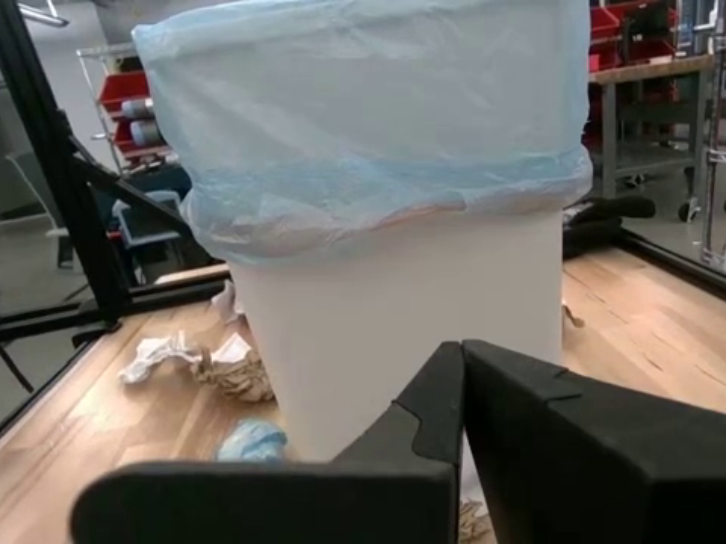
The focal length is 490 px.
Q: Give the depth of the point at (86, 250) relative to the camera. I need it in mm. Tell me briefly.
A: About 728 mm.
Q: Report the depth value at the point at (604, 260). I need it in mm. Tell me briefly.
A: Around 616 mm.
Q: The point at (719, 145) — depth in mm? Tell me briefly.
A: About 1464 mm from the camera.
Q: Of the point at (233, 293) and the point at (422, 374), which has the smaller depth? Tell me briefly.
A: the point at (422, 374)
Q: Which is nearest the camera out of the point at (295, 162) and the point at (679, 147)? Tell me briefly.
A: Looks like the point at (295, 162).
Q: The point at (295, 162) and the point at (719, 145): distance in mm? Tell me briefly.
A: Around 1752 mm, point to point.
Q: what is distance between the point at (604, 260) and the point at (86, 250)
I need it in mm. Tell me briefly.
A: roughly 716 mm
